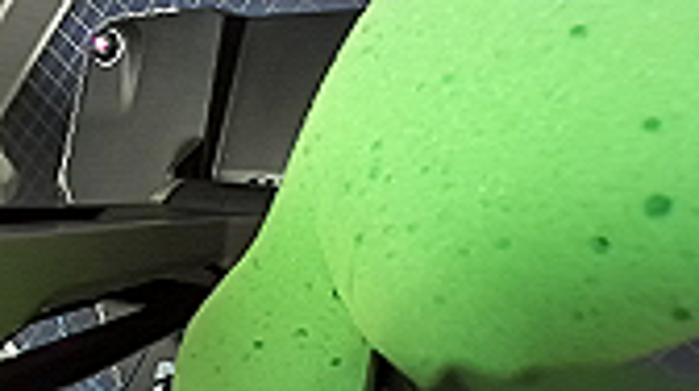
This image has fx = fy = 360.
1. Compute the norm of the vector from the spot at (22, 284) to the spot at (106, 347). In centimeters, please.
roughly 6.4 centimeters
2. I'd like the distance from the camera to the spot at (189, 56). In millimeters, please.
roughly 497 millimeters
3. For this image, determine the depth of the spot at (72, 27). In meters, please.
roughly 0.912 meters
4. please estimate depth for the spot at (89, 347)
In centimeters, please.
roughly 17.9 centimeters
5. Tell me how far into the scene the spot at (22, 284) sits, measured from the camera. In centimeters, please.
roughly 13.8 centimeters
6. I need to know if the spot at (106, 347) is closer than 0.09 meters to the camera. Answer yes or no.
no
